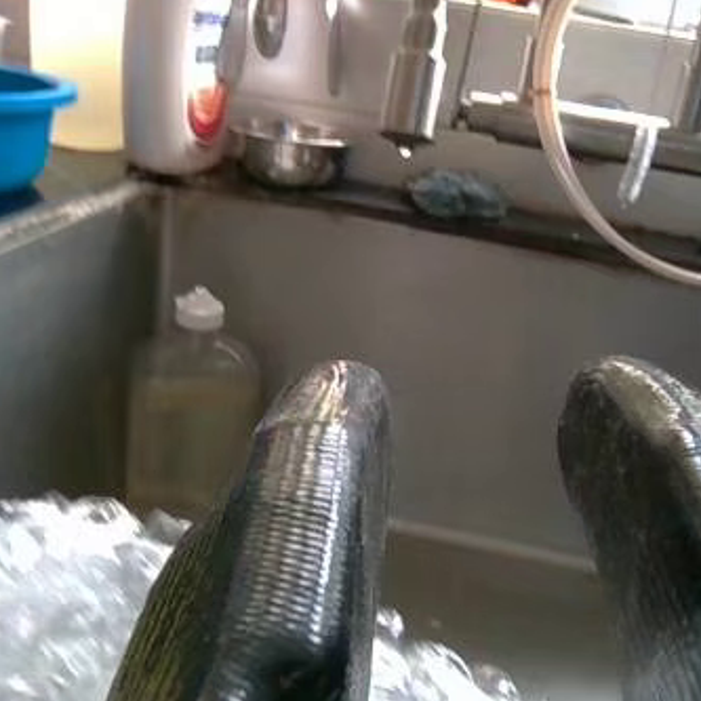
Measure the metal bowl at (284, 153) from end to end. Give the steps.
Real size ≈ 6.9 cm
Endpoints: (241, 153), (346, 153)
Size in the image = 346 - 241 = 105 px
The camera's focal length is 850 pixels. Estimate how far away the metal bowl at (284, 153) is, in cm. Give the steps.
Distance = focal length × real size / size in the image = 850 × 6.9 / 105 = 55.9 cm
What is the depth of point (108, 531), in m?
0.15
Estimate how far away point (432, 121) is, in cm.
35.8
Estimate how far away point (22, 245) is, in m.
0.41
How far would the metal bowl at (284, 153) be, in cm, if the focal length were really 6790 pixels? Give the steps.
Distance = focal length × real size / size in the image = 6790 × 6.9 / 105 = 446.2 cm
